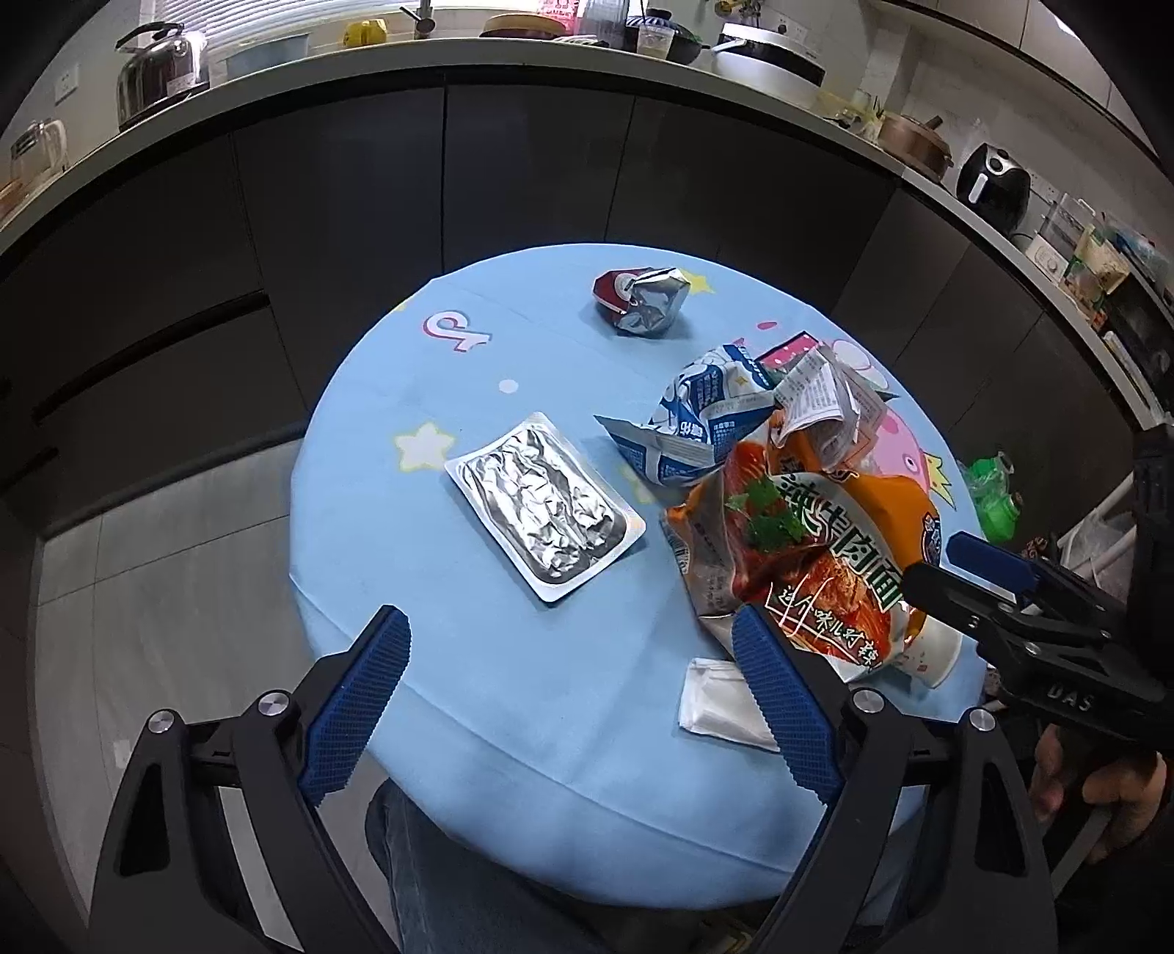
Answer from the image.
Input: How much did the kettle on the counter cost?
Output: Can't tell from the photo.
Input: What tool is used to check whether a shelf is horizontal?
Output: A spirit level.
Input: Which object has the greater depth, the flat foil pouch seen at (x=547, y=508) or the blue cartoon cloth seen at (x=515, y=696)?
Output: the flat foil pouch
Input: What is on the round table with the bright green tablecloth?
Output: The tablecloth is light blue, not green; packets and wrappers are on it.
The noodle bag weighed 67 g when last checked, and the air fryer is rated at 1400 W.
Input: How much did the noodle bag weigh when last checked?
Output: The noodle bag weighed 67 g.
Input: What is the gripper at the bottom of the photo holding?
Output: Nothing, its jaws are empty.
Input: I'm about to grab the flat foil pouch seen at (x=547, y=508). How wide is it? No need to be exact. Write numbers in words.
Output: three inches
